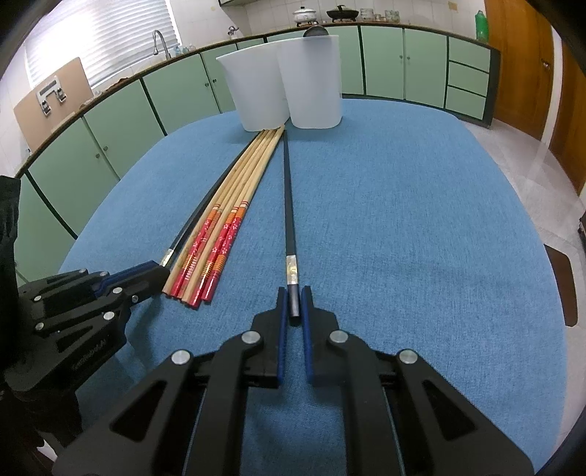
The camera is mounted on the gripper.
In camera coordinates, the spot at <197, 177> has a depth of 23 cm.
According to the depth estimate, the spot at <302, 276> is 13 cm from the camera.
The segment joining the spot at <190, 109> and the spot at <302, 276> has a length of 160 cm.
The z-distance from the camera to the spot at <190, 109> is 123 cm.
